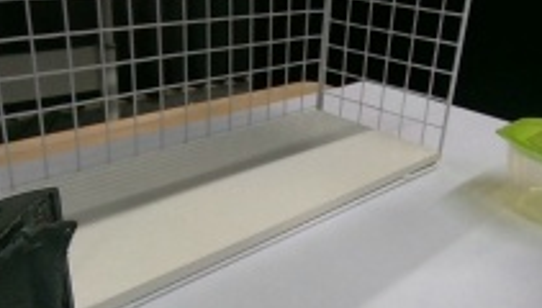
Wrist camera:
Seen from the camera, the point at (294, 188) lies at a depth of 43.6 centimeters.
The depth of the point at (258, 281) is 34.3 centimeters.
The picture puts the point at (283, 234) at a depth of 38.9 centimeters.
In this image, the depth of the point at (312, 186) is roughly 44.1 centimeters.
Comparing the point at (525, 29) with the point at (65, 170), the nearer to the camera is the point at (65, 170).
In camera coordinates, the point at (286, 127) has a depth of 56.2 centimeters.
